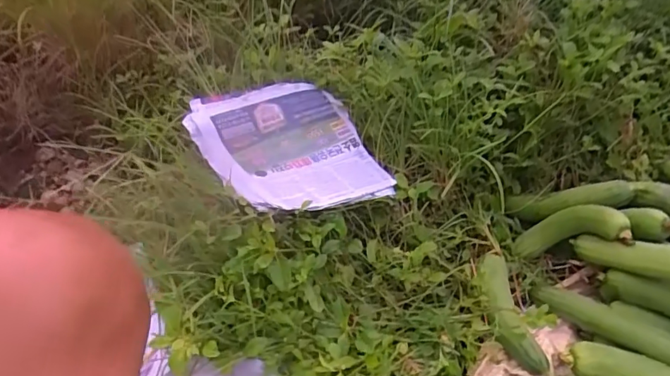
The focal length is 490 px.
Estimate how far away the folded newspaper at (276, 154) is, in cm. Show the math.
Edges: (183, 119), (394, 193)
Actual span ≈ 38.4 cm
Span in pixels = √((394 - 183)² + (193 - 119)²) = 224 px
Distance from the camera = focal length · actual span / span in pixels = 490 · 38.4 / 224 = 84.0 cm
